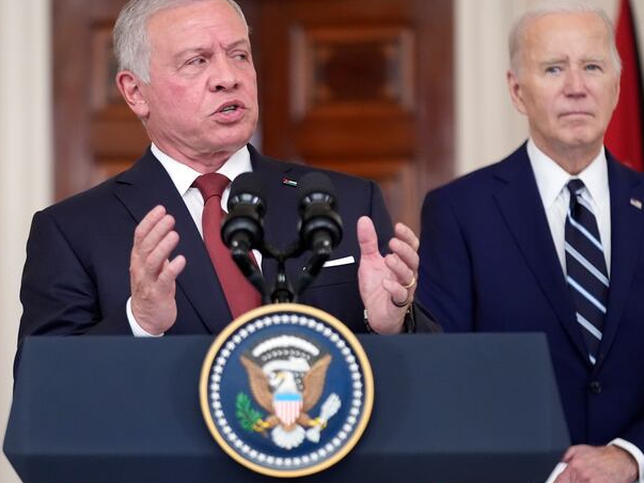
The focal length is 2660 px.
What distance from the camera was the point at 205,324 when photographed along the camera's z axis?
4585 mm

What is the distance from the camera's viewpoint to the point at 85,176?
38.0 feet

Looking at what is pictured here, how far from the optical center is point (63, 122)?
11564 millimetres

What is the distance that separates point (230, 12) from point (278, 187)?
357 mm

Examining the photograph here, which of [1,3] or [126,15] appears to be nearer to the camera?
[126,15]

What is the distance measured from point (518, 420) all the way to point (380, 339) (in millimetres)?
219

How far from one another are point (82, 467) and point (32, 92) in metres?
7.89

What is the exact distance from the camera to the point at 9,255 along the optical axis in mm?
11208

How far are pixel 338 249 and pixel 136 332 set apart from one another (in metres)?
0.81

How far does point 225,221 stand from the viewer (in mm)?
3742

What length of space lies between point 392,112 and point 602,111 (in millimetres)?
5298

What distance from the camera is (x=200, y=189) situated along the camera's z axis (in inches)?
199

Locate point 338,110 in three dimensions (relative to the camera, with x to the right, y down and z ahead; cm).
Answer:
(7, -57, 1159)

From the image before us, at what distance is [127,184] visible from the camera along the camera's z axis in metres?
5.13

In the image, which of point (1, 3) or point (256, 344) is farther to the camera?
point (1, 3)

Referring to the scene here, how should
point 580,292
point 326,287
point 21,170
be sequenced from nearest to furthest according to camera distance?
point 326,287 < point 580,292 < point 21,170

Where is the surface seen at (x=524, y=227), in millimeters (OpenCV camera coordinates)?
(474, -34, 6211)

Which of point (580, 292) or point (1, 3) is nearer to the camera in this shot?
point (580, 292)

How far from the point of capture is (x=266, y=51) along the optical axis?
11727 millimetres

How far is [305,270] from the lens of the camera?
3823 millimetres

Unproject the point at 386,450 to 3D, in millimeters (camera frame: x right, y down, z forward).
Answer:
(87, 282, 3590)

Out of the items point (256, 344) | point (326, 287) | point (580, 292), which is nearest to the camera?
point (256, 344)

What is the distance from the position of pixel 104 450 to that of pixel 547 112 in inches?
112
